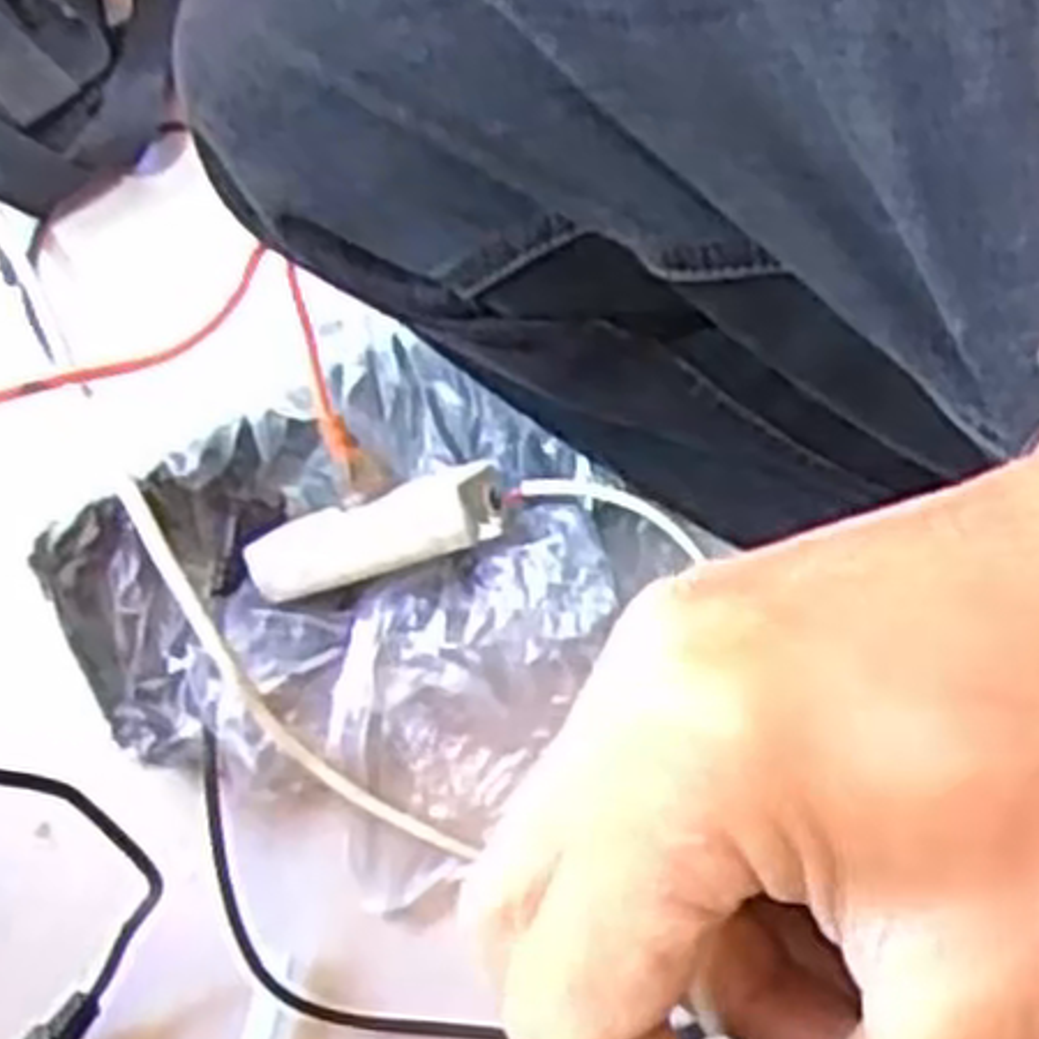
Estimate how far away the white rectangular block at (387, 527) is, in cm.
73.2
